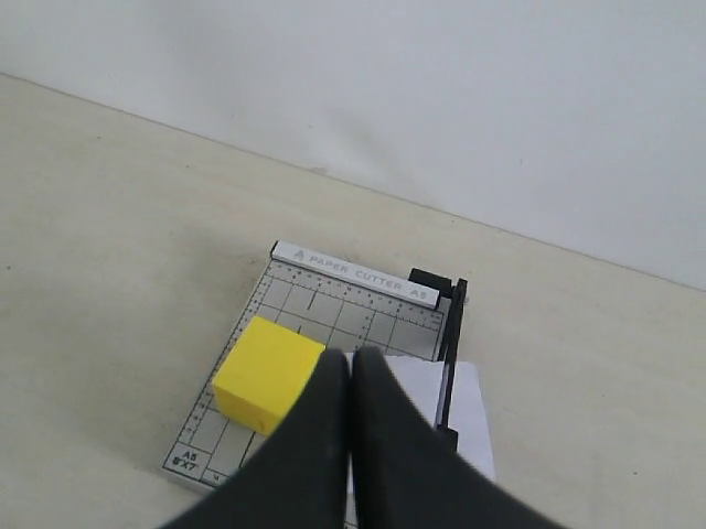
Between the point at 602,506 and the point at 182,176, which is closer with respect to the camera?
the point at 602,506

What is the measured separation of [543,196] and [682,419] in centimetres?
23.5

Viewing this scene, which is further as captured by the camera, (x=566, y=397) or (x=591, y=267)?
(x=591, y=267)

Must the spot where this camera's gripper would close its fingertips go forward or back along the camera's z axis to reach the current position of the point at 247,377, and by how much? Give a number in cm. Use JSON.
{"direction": "forward", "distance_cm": 26.7}

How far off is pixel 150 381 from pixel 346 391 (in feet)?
1.425

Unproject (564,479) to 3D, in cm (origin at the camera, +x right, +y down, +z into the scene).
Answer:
(17.8, 20.2, 45.1)

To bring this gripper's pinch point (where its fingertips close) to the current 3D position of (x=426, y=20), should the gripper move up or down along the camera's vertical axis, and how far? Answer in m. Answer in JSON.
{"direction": "up", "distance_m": 0.214}

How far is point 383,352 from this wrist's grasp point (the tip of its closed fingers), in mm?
360

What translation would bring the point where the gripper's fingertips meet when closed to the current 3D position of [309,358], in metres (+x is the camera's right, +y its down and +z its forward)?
(-0.028, 0.057, 0.279)

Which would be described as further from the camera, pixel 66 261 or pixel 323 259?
pixel 66 261

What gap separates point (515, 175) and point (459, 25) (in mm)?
169

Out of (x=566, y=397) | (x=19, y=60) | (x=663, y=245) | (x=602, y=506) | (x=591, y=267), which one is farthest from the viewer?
(x=19, y=60)

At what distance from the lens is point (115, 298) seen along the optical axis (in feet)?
1.747

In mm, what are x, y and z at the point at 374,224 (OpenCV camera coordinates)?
(30, -11, 609)

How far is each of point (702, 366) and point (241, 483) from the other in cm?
57.9

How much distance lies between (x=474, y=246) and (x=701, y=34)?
0.282 metres

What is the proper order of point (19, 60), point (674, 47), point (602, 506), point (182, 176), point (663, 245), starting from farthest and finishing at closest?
point (19, 60) > point (182, 176) > point (663, 245) > point (602, 506) > point (674, 47)

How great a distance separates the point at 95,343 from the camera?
1.648 ft

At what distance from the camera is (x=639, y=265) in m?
0.582

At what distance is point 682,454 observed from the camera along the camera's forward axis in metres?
0.468

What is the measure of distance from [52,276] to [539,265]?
500 millimetres

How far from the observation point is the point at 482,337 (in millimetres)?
528

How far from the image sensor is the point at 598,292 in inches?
22.36

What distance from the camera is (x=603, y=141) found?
19.12 inches

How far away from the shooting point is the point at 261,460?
0.249ft

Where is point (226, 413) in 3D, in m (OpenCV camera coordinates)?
(-0.093, 0.139, 0.423)

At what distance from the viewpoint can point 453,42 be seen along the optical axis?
467mm
